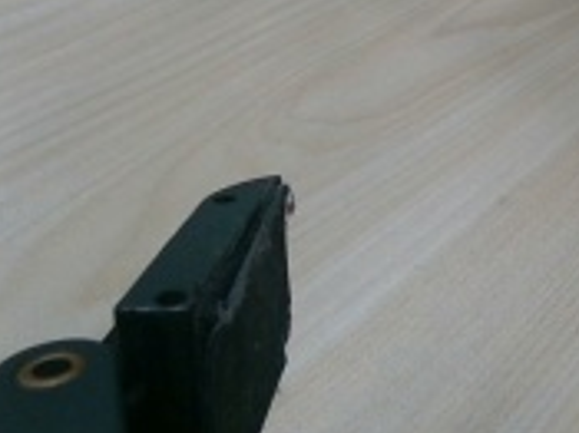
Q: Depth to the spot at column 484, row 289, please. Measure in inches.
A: 7.6 inches from the camera.
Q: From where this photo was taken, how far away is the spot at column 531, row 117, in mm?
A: Its depth is about 239 millimeters.
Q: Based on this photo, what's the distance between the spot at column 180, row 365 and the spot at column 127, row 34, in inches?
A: Estimated: 8.5 inches.
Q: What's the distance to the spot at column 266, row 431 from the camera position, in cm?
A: About 17.0 centimeters.
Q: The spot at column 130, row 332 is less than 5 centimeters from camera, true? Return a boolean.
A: False
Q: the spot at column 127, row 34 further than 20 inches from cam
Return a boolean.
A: False
